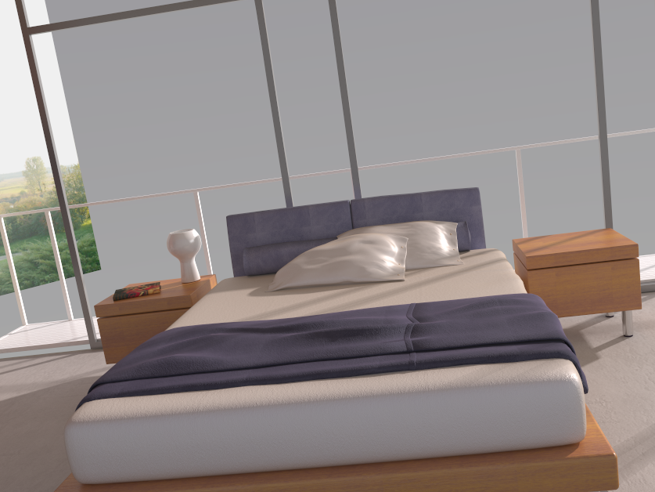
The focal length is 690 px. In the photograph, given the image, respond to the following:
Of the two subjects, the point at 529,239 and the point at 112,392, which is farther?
the point at 529,239

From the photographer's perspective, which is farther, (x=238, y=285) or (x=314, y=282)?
(x=238, y=285)

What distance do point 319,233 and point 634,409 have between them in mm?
2211

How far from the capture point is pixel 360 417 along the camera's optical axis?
2.31 meters

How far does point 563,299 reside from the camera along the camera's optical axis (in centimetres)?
399

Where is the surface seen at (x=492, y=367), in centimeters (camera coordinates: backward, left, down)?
(-238, -57, 42)

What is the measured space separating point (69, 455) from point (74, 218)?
22.2 metres

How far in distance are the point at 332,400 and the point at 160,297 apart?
2246 mm

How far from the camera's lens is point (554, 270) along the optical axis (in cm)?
397

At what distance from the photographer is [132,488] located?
2452mm

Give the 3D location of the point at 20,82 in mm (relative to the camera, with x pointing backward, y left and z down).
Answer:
(-22068, 9586, -5097)

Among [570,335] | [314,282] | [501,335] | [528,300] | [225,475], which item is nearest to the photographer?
[225,475]

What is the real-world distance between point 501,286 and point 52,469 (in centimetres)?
238

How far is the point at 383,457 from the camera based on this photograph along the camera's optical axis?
2333mm

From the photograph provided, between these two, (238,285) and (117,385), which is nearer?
(117,385)

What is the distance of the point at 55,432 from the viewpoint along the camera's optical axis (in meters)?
3.89

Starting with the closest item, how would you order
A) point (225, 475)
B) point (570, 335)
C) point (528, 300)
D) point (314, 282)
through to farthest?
point (225, 475) < point (528, 300) < point (314, 282) < point (570, 335)

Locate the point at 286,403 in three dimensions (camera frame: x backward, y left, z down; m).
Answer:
(-2.36, 0.14, 0.54)

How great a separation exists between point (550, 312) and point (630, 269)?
1.42 meters

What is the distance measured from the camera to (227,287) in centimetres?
428

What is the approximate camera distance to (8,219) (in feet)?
71.9

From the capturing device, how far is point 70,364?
515 centimetres

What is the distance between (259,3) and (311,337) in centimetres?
281
